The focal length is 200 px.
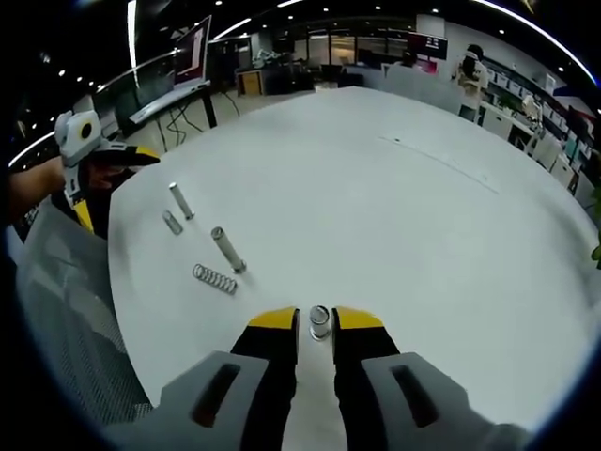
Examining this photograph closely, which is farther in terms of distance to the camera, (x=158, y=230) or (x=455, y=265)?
(x=158, y=230)

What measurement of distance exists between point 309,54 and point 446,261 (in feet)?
18.34

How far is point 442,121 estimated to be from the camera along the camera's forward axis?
0.54 metres

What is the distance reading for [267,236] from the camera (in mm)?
221

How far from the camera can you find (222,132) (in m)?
0.49

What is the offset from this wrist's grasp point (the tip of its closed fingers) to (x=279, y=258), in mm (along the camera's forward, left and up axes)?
(74, 34, 24)

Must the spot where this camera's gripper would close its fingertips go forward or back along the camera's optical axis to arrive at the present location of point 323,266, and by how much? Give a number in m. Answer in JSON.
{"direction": "forward", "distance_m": 0.065}

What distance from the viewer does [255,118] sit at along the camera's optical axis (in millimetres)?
532

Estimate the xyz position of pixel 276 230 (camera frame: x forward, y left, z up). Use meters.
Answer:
(0.225, 0.037, -0.010)

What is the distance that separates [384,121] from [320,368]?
1.853 ft

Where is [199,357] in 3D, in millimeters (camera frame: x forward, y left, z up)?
(127, 98, -121)

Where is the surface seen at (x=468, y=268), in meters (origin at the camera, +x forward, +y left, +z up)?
(0.169, -0.182, -0.053)

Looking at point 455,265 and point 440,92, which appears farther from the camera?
point 440,92

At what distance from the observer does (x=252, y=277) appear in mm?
185

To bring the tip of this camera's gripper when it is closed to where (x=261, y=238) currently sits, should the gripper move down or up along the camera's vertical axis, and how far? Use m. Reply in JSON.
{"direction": "up", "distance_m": 0.044}

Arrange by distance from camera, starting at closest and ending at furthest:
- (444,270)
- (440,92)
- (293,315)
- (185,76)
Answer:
1. (293,315)
2. (444,270)
3. (185,76)
4. (440,92)

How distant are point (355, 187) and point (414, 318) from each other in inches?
7.43

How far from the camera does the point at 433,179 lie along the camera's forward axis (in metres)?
0.28

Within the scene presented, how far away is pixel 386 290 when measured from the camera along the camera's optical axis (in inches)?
6.58

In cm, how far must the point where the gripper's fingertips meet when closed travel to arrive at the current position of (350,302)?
5.1

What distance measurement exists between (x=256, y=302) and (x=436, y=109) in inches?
39.82

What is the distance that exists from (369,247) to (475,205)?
0.22 m

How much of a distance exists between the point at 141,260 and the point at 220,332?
0.554 feet

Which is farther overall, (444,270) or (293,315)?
(444,270)

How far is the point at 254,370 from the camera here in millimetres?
52

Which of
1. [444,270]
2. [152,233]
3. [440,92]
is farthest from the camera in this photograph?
[440,92]

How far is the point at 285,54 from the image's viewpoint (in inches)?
144.30
